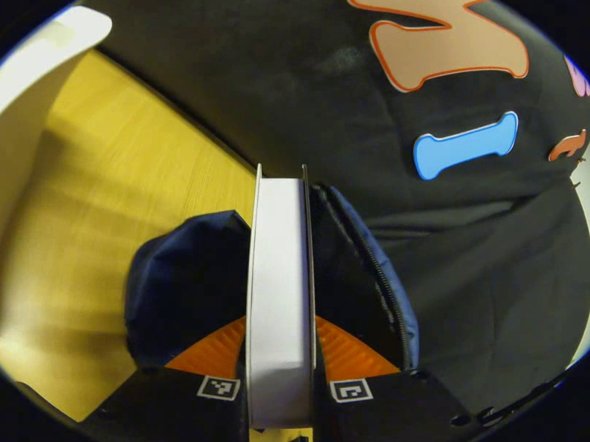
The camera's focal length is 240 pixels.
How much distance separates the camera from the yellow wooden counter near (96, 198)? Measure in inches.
About 7in.
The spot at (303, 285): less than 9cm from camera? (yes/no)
No
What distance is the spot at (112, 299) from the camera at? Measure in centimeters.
Estimated at 16cm.
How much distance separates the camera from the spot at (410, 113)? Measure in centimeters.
28cm, roughly.
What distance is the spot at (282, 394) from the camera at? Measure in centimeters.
Its depth is about 8cm.
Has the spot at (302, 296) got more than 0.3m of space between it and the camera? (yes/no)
No
